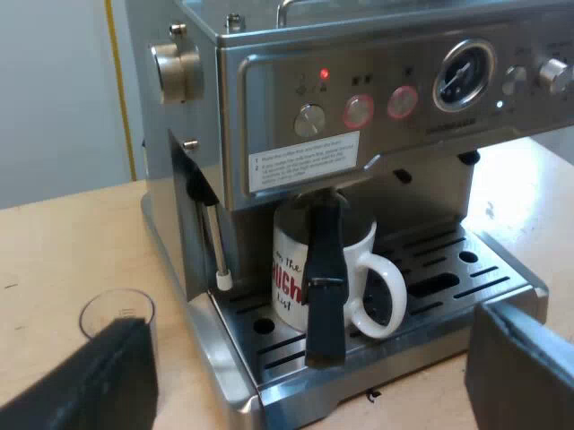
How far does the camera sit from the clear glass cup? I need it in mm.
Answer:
404
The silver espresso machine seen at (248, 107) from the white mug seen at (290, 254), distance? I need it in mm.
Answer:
166
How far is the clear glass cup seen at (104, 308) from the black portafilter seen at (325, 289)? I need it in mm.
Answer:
189
